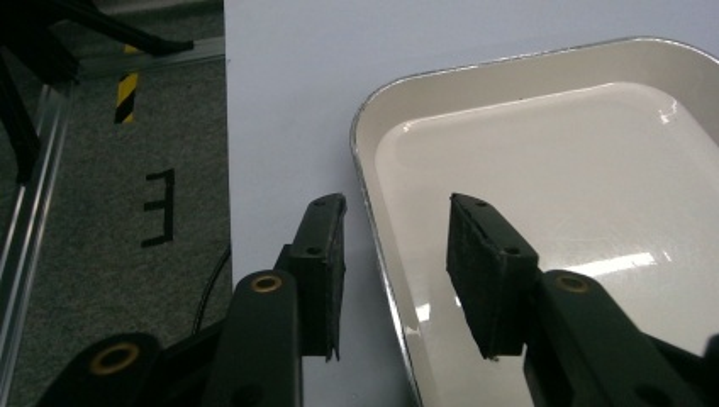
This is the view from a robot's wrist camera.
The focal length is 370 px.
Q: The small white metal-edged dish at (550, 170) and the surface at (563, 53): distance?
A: 0.049 metres
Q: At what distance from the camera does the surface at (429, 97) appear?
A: 0.153 metres
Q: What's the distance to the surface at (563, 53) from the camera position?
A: 0.147 metres
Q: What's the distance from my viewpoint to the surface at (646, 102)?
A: 0.155 metres
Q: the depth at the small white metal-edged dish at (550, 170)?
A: 0.142 metres
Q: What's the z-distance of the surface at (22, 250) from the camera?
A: 0.828 metres
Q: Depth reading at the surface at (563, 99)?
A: 0.160 metres
